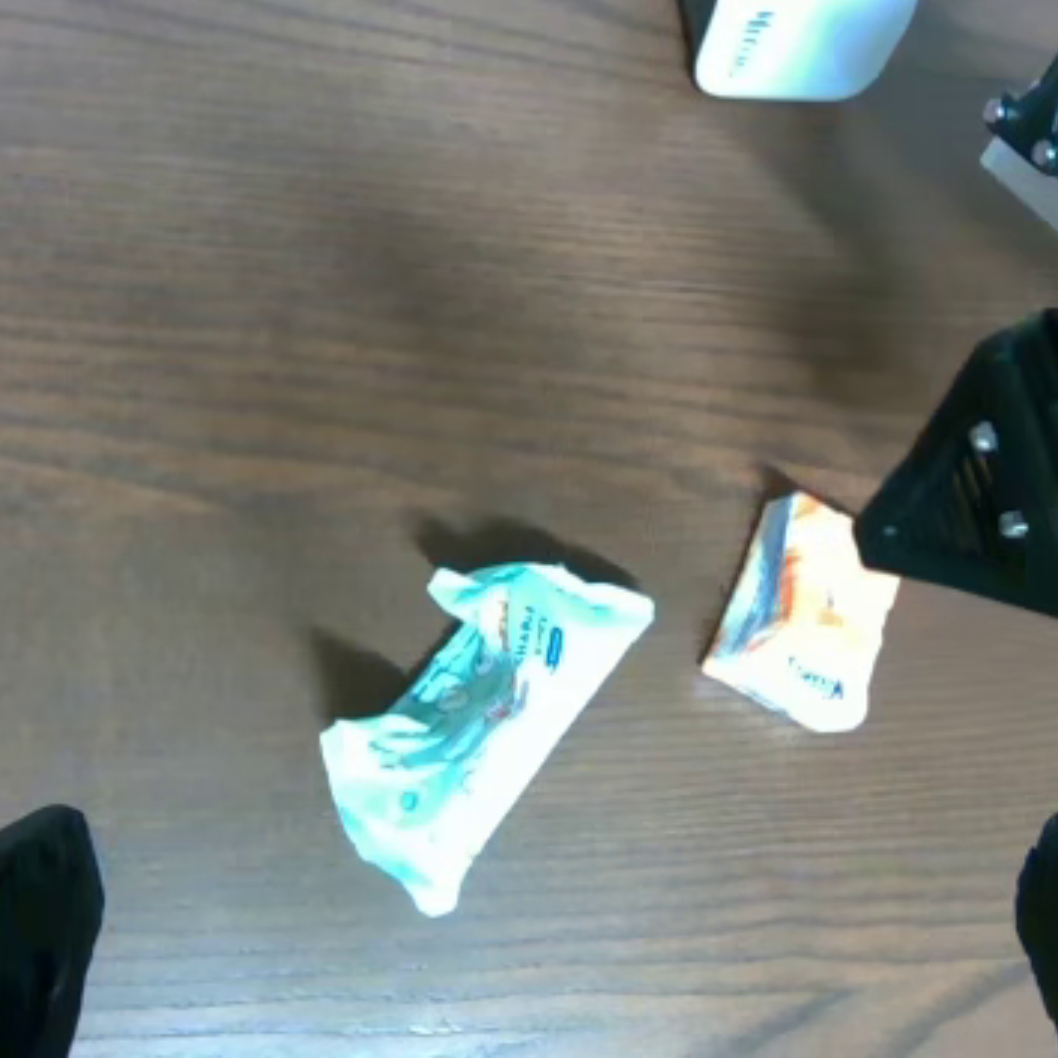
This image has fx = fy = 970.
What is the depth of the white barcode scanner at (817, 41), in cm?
41.8
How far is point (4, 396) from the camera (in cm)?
33.2
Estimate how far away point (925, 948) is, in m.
0.351
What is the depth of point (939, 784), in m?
0.369
